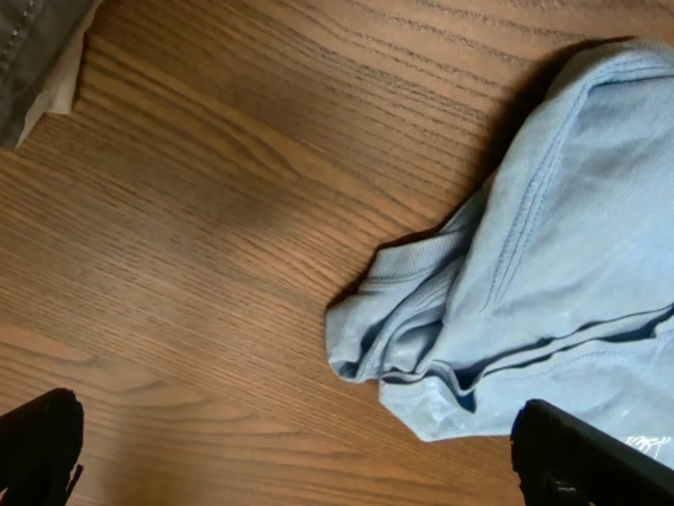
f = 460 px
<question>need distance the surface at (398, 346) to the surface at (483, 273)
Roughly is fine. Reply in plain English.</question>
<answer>The distance separating the surface at (398, 346) and the surface at (483, 273) is roughly 6 cm.</answer>
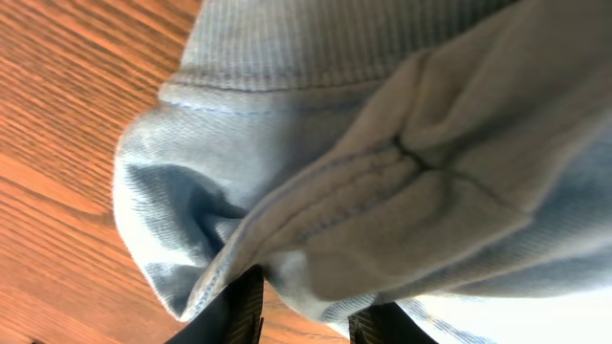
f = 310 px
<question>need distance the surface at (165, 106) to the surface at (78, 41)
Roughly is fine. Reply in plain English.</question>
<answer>The distance separating the surface at (165, 106) and the surface at (78, 41) is roughly 3 cm.</answer>
